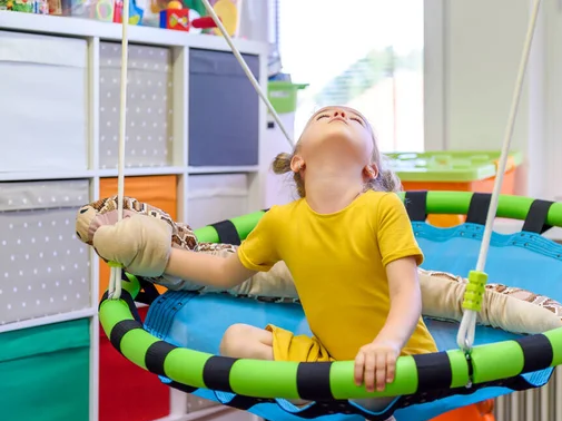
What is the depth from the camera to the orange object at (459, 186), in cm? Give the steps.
Edges: (404, 189), (516, 165)
Physical size across the view ≈ 27.1 cm
Apparent size = √((516 - 404)² + (189 - 165)²) = 115 px
Focal length ≈ 850 px
Depth = focal length × physical size / apparent size = 850 × 27.1 / 115 = 200.3 cm
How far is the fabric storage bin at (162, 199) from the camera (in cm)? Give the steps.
Edges: (102, 177), (100, 296)
Physical size across the view ≈ 26.5 cm
Apparent size = √((102 - 100)² + (296 - 177)²) = 119 px
Depth = focal length × physical size / apparent size = 850 × 26.5 / 119 = 189.3 cm
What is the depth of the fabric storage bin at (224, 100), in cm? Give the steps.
Edges: (224, 51), (224, 165)
Physical size across the view ≈ 27.0 cm
Apparent size = 165 - 51 = 114 px
Depth = focal length × physical size / apparent size = 850 × 27.0 / 114 = 201.3 cm
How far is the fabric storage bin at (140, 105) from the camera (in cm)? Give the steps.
Edges: (135, 44), (135, 167)
Physical size across the view ≈ 26.8 cm
Apparent size = 167 - 44 = 123 px
Depth = focal length × physical size / apparent size = 850 × 26.8 / 123 = 185.2 cm
